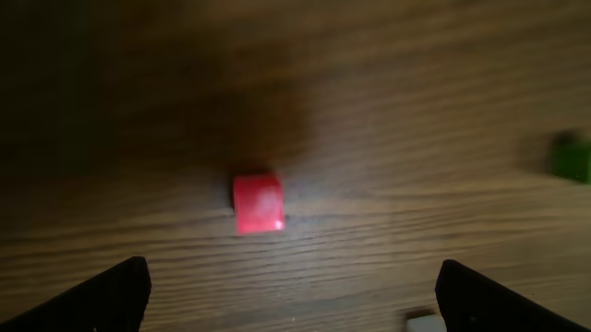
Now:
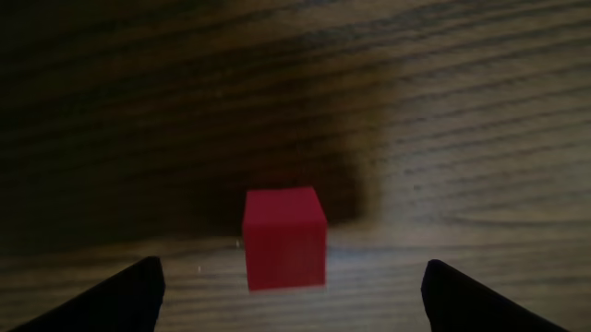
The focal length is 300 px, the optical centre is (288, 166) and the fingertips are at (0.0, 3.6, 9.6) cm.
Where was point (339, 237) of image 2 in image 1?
[294, 208]
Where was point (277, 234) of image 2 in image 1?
[254, 194]
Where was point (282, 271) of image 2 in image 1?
[257, 215]
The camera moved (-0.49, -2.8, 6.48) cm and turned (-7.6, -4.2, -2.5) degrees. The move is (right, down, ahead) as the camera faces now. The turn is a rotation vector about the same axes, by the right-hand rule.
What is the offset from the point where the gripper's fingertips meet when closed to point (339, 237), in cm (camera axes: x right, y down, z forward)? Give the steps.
In image 1: (294, 208)
Lens distortion: small
Corrected for the turn = (294, 208) rotated by (7.6, 4.2, 2.5) degrees = (315, 169)
Parallax in y = 169 − 237 = -68 px
Pixels from centre = 169 − 166 = 3 px
Depth = (focal length × move down − pixels from centre × move ahead) ÷ parallax = (300 × (-2.8) − 3 × 6.48) ÷ (-68) = (-840 − 19.44) ÷ (-68) = -859.44 ÷ (-68) = 12.6 cm
Right of the camera = (x − centre x) × depth ÷ focal length = (339 − 288) × 12.6 ÷ 300 = 2.1 cm
Down from the camera = (y − centre y) × depth ÷ focal length = (237 − 166) × 12.6 ÷ 300 = 3.0 cm
Offset = (right, down, depth) − fingertips = (2.1, 3.0, 12.6) − (0.0, 3.6, 9.6) = (2.1, -0.6, 3.0) cm
Would the fingertips close on that exact spot? no
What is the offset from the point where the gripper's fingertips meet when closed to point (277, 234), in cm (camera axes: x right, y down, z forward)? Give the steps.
In image 1: (254, 194)
Lens distortion: small
Corrected for the turn = (254, 194) rotated by (7.6, 4.2, 2.5) degrees = (276, 153)
Parallax in y = 153 − 234 = -81 px
Pixels from centre = 153 − 166 = -13 px
Depth = (focal length × move down − pixels from centre × move ahead) ÷ parallax = (300 × (-2.8) − (-13) × 6.48) ÷ (-81) = (-840 − (-84.24)) ÷ (-81) = -755.76 ÷ (-81) = 9.3 cm
Right of the camera = (x − centre x) × depth ÷ focal length = (277 − 288) × 9.3 ÷ 300 = -0.3 cm
Down from the camera = (y − centre y) × depth ÷ focal length = (234 − 166) × 9.3 ÷ 300 = 2.1 cm
Offset = (right, down, depth) − fingertips = (-0.3, 2.1, 9.3) − (0.0, 3.6, 9.6) = (-0.3, -1.5, -0.3) cm
Would the fingertips close on that exact spot? maybe
